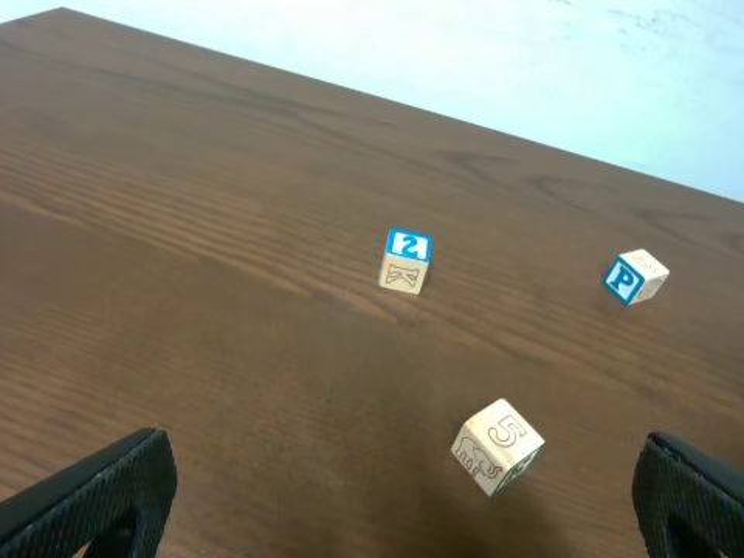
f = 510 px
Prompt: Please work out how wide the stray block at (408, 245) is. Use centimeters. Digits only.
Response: 2.8

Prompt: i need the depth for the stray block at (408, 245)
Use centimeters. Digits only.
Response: 33.5

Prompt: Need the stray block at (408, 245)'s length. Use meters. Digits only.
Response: 0.040

